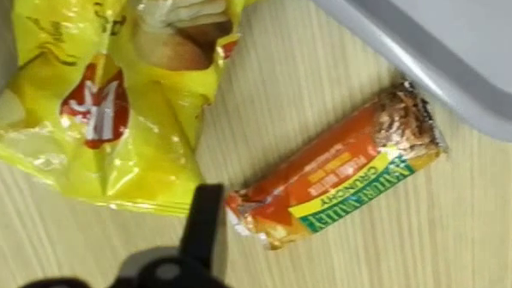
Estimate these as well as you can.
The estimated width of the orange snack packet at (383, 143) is 4 cm.
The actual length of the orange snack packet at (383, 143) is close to 12 cm.
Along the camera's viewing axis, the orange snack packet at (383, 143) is 32 cm out.
